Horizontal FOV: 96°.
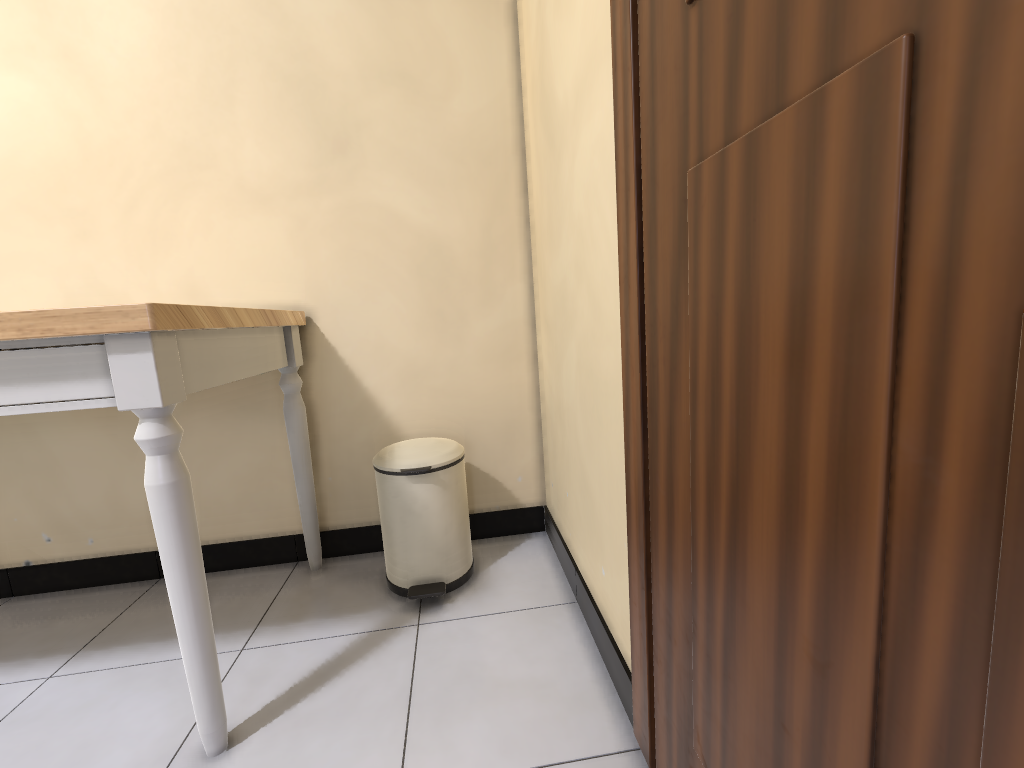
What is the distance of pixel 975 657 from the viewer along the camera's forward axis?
0.238m

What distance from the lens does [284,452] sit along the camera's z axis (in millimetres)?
1400

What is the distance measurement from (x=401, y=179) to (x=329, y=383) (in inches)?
25.08

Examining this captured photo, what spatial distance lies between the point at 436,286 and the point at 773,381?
1152 mm

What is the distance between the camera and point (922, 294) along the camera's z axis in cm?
24.9

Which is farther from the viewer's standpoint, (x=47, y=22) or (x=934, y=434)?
(x=47, y=22)

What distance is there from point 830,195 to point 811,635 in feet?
1.031

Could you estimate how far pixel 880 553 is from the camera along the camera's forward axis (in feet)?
0.929

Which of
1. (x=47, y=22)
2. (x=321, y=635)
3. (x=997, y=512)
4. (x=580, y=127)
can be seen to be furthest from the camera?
(x=47, y=22)

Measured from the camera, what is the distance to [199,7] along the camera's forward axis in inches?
47.84

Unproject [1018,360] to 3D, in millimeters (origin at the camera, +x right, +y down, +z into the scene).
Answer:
(230, -11, 209)

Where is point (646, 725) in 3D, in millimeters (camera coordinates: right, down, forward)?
(209, 531, 717)

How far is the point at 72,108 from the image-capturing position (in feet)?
3.970

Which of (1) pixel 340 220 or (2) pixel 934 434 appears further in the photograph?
(1) pixel 340 220

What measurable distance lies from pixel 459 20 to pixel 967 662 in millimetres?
1624

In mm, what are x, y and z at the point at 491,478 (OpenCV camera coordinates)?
(-67, 307, 1495)

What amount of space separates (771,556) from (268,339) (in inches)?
45.80

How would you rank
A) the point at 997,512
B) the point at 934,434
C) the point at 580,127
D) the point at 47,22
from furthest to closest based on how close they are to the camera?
the point at 47,22, the point at 580,127, the point at 934,434, the point at 997,512

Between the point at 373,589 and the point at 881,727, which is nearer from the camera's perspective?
the point at 881,727

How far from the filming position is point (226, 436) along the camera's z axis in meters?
1.372

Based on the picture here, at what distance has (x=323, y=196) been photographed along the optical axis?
1.316 m

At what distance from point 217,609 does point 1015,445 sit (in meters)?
1.539

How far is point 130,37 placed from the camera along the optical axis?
1205mm
